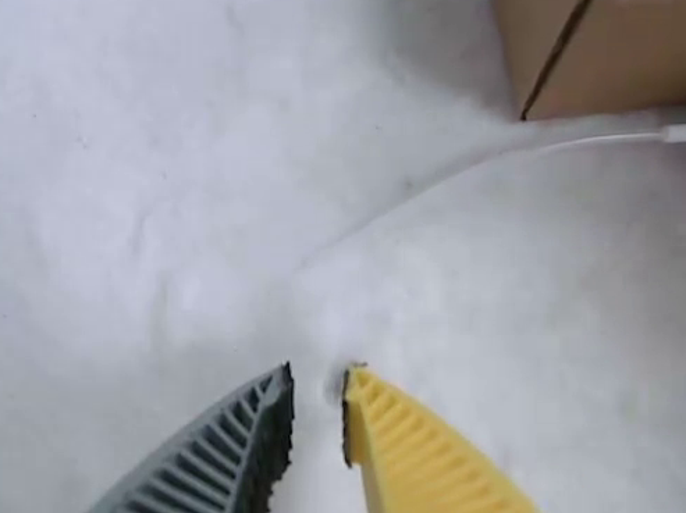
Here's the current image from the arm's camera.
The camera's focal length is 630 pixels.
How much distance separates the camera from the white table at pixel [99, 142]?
Approximately 185 millimetres.

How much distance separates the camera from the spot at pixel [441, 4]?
Approximately 193 millimetres.

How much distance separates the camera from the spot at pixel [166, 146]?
Approximately 184 millimetres.

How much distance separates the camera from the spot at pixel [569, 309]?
Approximately 170 millimetres.

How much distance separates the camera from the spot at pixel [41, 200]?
Approximately 181 millimetres.

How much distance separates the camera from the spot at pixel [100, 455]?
Approximately 162 millimetres.

